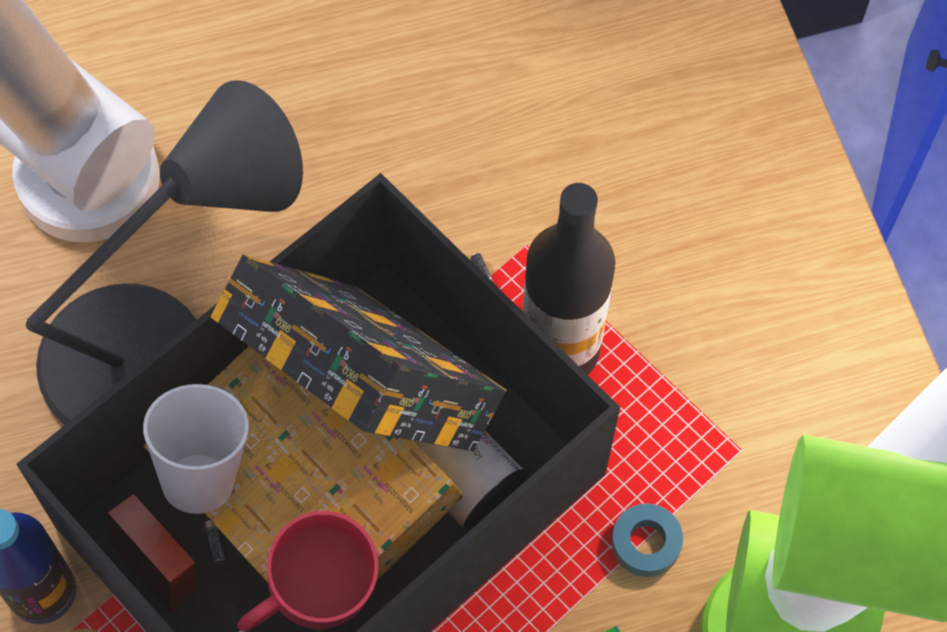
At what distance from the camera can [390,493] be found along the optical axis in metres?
1.619

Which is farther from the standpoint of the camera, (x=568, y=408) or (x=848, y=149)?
(x=848, y=149)

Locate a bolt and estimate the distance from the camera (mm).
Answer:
(213, 540), 1703 mm

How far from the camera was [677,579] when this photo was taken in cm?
171.0

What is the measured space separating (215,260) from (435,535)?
34.8 centimetres

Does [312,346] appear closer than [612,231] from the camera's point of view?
Yes

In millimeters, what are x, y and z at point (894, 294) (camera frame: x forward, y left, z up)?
(1827, -401, 21)

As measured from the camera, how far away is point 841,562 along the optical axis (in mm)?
1211

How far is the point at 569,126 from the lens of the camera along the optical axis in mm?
1898

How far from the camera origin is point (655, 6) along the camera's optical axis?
1957 mm

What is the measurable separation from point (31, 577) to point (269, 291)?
30.6 cm

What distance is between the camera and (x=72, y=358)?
1.772m

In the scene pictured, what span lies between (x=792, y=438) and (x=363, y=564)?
431 millimetres

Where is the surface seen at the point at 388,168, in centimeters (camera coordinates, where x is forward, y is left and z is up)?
(187.7, 8.3, 14.5)

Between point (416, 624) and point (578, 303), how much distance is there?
0.306 metres

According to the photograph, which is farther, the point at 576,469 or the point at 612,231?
the point at 612,231

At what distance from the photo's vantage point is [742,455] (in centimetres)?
175.9

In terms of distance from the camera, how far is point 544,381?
1.689m
